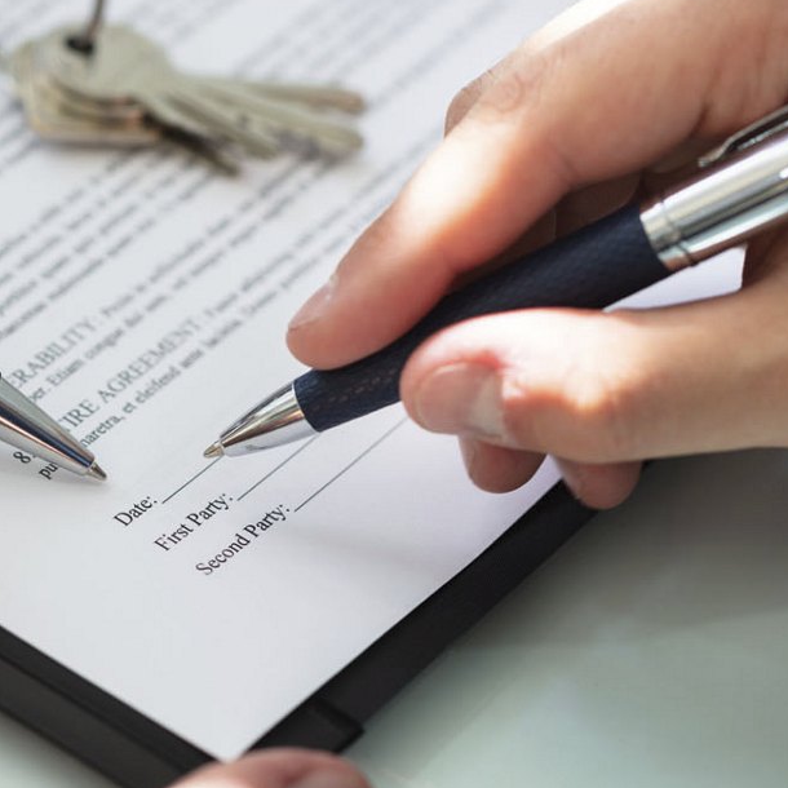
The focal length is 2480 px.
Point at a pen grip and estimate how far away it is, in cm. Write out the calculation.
Position in the image: (508, 287)
Edges: (300, 408), (647, 237)
Size in pixels = sqrt((647 - 300)^2 + (408 - 237)^2) = 387 px
True size ≈ 5.2 cm
Depth = focal length * true size / size in pixels = 2480 * 5.2 / 387 = 33.3 cm
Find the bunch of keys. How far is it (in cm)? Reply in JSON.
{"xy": [150, 83], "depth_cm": 42.1}
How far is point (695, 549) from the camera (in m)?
0.359
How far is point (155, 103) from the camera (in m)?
0.416
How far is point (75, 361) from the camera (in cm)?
37.4
